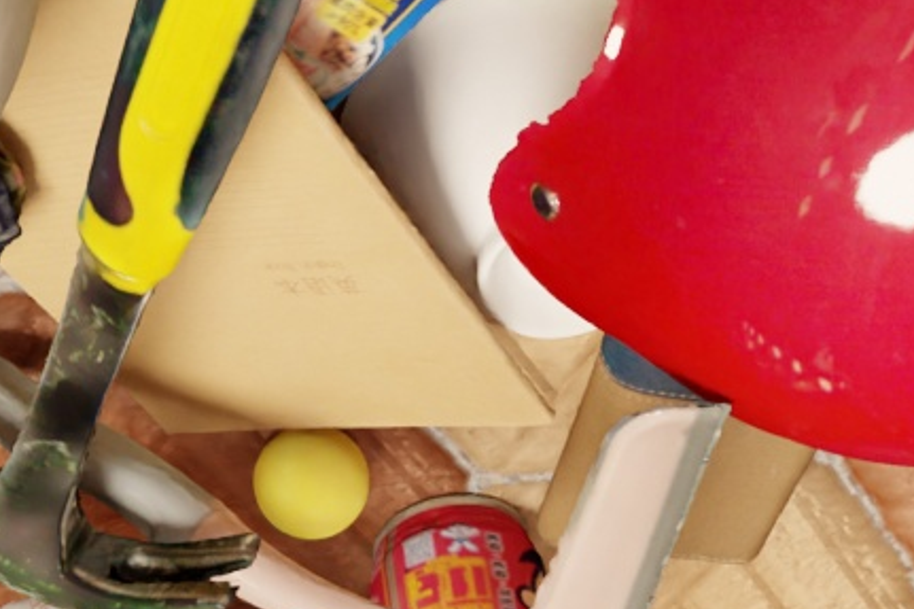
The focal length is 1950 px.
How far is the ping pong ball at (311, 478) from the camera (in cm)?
67.6
